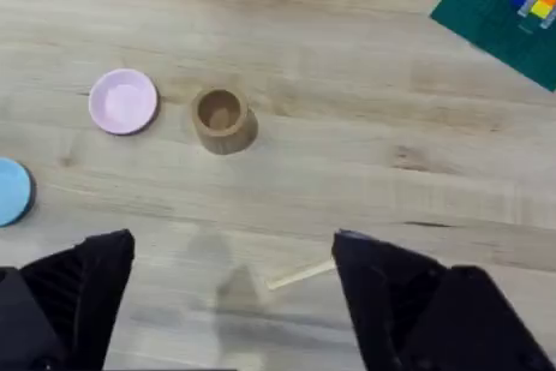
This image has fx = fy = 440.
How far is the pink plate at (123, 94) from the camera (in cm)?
51.2
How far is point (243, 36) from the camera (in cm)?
51.9
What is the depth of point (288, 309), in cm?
45.9
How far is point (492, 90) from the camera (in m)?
0.489
